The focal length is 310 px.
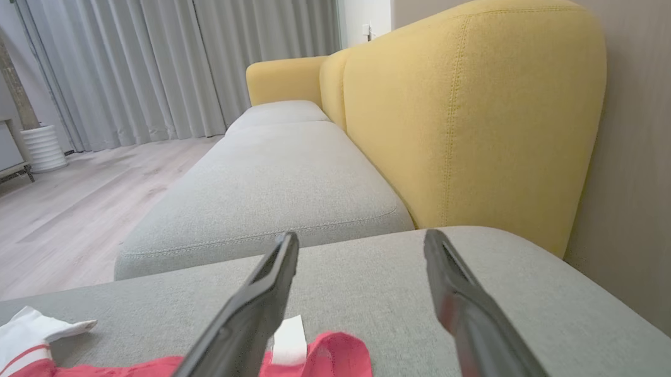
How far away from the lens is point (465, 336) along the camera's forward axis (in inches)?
2.71

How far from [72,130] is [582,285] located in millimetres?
4329

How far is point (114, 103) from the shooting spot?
3.354 m

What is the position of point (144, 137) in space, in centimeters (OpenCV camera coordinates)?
(-204.1, -53.8, 350.5)

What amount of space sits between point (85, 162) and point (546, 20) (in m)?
3.576

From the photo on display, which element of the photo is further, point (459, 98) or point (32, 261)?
point (32, 261)

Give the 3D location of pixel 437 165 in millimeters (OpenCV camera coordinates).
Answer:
(178, -40, 536)

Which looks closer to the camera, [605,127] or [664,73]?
[664,73]

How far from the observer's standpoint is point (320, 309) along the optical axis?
11.40 inches

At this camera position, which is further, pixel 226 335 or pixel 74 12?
pixel 74 12

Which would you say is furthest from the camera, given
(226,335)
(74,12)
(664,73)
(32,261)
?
(74,12)

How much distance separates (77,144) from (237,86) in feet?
5.888

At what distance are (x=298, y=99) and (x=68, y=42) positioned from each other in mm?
2363

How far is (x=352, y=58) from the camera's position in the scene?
52.13 inches

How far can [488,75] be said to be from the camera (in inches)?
18.20

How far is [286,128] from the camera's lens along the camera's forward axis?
4.259ft

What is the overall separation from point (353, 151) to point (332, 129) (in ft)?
1.245

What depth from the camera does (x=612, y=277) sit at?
1.705 feet

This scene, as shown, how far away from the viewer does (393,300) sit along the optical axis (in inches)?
11.47

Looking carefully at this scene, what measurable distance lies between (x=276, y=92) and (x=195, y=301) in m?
2.539

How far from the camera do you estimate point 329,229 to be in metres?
0.555

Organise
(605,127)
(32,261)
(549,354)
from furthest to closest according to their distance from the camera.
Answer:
(32,261) → (605,127) → (549,354)

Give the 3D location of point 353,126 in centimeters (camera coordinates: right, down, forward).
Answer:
(7.6, -25.9, 133.1)
